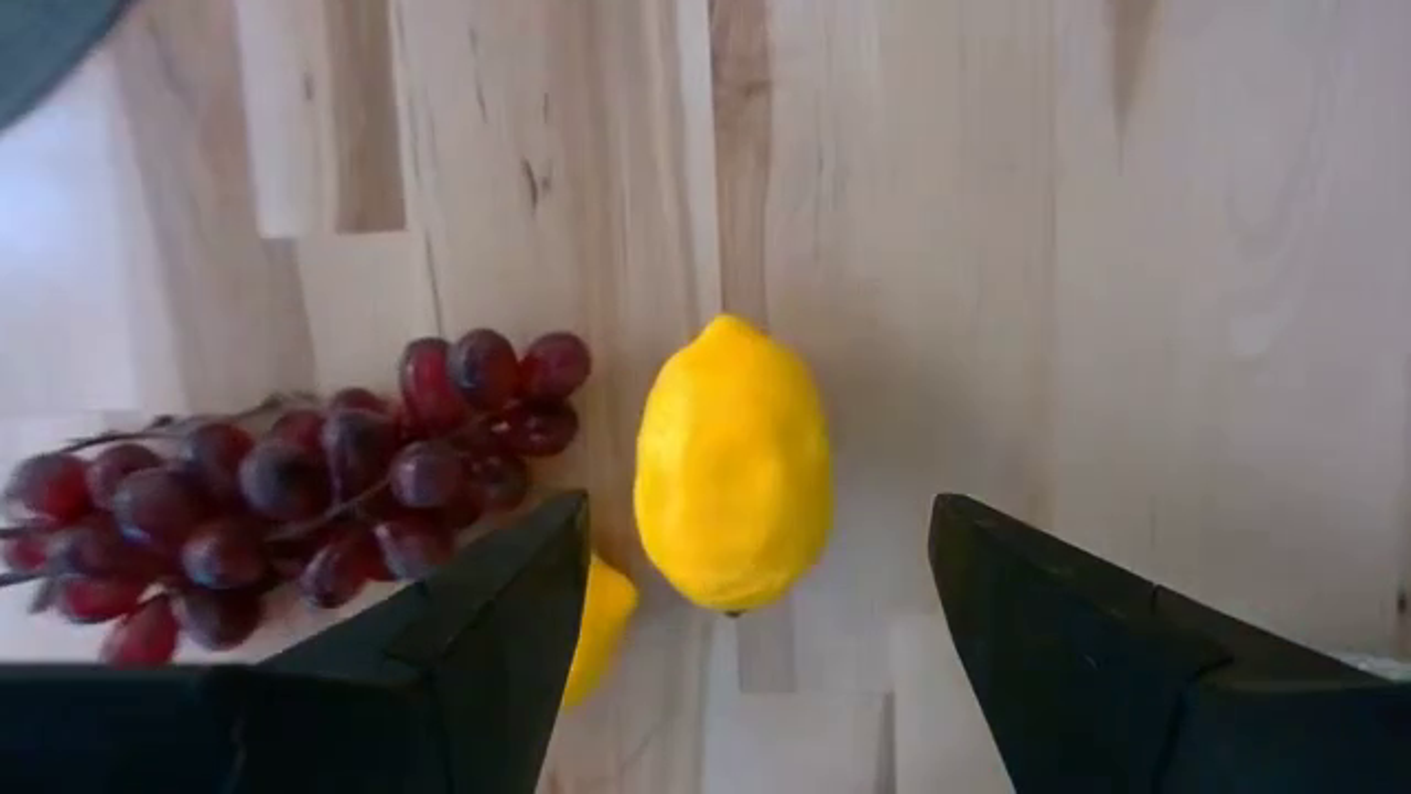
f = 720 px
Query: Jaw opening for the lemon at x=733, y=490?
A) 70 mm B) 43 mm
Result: B) 43 mm
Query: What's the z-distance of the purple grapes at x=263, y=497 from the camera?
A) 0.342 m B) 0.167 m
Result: B) 0.167 m
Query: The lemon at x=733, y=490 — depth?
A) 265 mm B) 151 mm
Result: B) 151 mm
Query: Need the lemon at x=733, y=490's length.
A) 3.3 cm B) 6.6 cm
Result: B) 6.6 cm
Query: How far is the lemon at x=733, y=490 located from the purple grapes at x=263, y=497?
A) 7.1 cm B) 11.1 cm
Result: B) 11.1 cm
